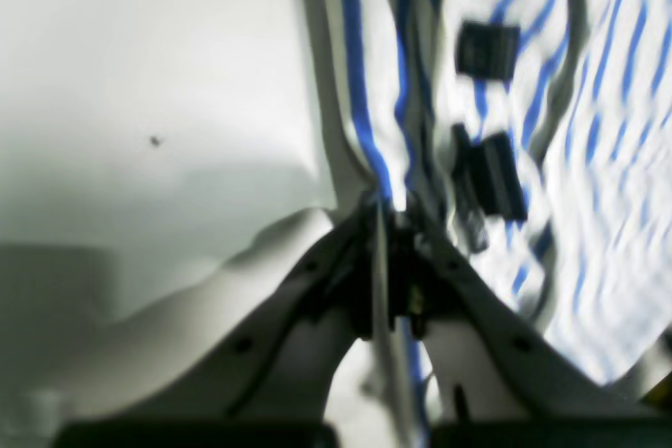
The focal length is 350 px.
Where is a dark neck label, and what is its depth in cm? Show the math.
Location: (489, 49)
Edge pixels: (483, 79), (490, 23)
Span in the image = √((490 − 483)² + (79 − 23)²) = 56 px
Real span ≈ 2.2 cm
Depth = focal length × real span ÷ span in the image = 350 × 2.2 ÷ 56 = 13.8 cm
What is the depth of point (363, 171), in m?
0.13
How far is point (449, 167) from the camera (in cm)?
13.8
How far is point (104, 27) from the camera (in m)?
0.09
